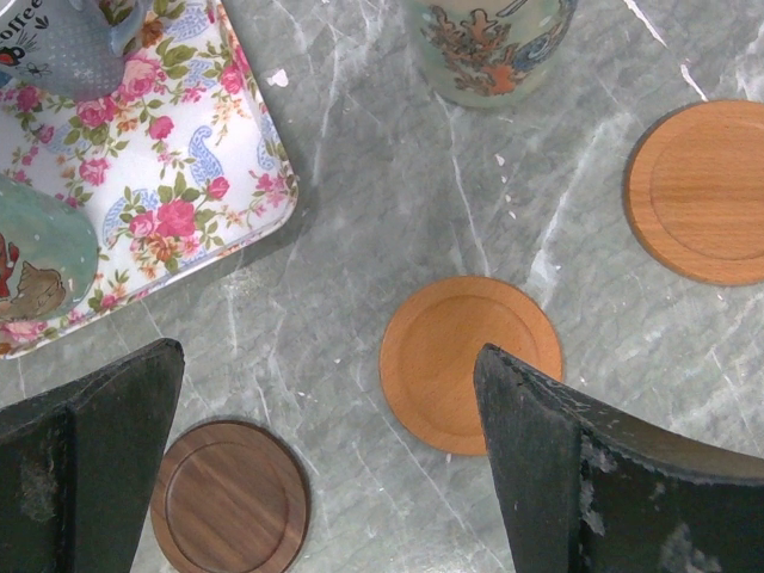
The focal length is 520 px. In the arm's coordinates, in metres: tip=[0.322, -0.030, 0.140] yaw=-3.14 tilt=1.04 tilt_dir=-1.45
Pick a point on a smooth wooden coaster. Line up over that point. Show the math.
Smooth wooden coaster: at (732, 176)
Where the gripper would land: (379, 357)
Offset right in the image ≈ 0.171 m
Offset up in the image ≈ 0.088 m
Image right, in the arm's axes = (cos(yaw), sin(yaw)) = (cos(-3.14), sin(-3.14)) = (-1.000, -0.002)
Image up, in the arm's axes = (-sin(yaw), cos(yaw)) = (0.002, -1.000)
Move = offset right · image right + offset up · image up = 0.171 · (-1.000, -0.002) + 0.088 · (0.002, -1.000) = (-0.171, -0.088) m
New position = tip + move = (0.322, -0.030) + (-0.171, -0.088) = (0.151, -0.118) m
Length of the move = √((-0.171)² + (-0.088)²) = 0.192 m
Lined up before moving (within 0.02 m)? 0.192 ≥ 0.02, so no
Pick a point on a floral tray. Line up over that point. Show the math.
Floral tray: at (159, 155)
Where the gripper would land: (379, 357)
Offset right in the image ≈ -0.132 m
Offset up in the image ≈ 0.118 m
Image right, in the arm's axes = (cos(yaw), sin(yaw)) = (cos(-3.14), sin(-3.14)) = (-1.000, -0.002)
Image up, in the arm's axes = (-sin(yaw), cos(yaw)) = (0.002, -1.000)
Move = offset right · image right + offset up · image up = -0.132 · (-1.000, -0.002) + 0.118 · (0.002, -1.000) = (0.132, -0.118) m
New position = tip + move = (0.322, -0.030) + (0.132, -0.118) = (0.454, -0.148) m
Length of the move = √(0.132² + (-0.118)²) = 0.177 m
Lined up before moving (within 0.02 m)? 0.177 ≥ 0.02, so no
